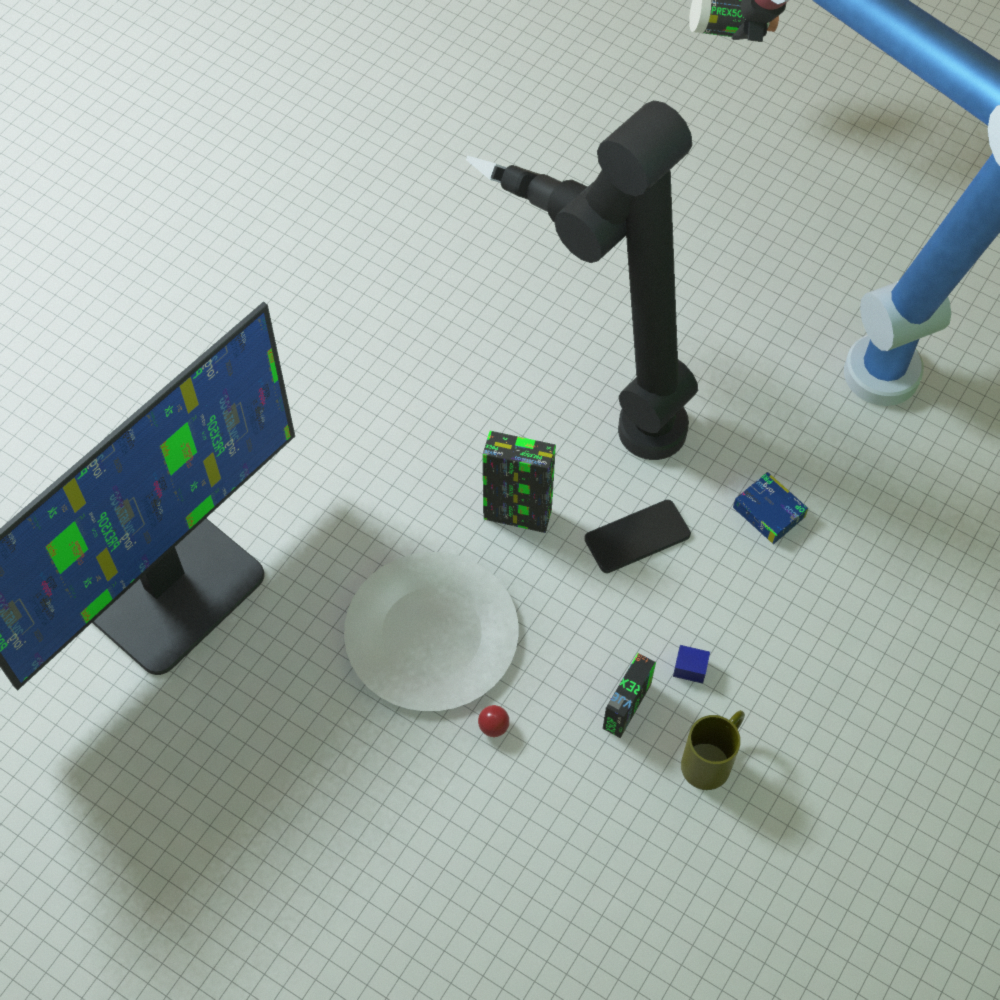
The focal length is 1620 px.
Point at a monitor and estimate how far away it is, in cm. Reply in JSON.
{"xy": [147, 515], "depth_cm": 208.9}
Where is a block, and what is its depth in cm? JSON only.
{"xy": [691, 664], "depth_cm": 220.2}
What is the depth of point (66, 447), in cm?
240.5
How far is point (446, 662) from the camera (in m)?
2.234
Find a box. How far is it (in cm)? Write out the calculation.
Location: (770, 507)
Opposite edges: (748, 487), (792, 527)
Span in the image = √((792 − 748)² + (527 − 487)²) = 59 px
Real span ≈ 8.7 cm
Distance = focal length × real span / span in the image = 1620 × 8.7 / 59 = 238.9 cm
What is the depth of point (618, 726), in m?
2.152
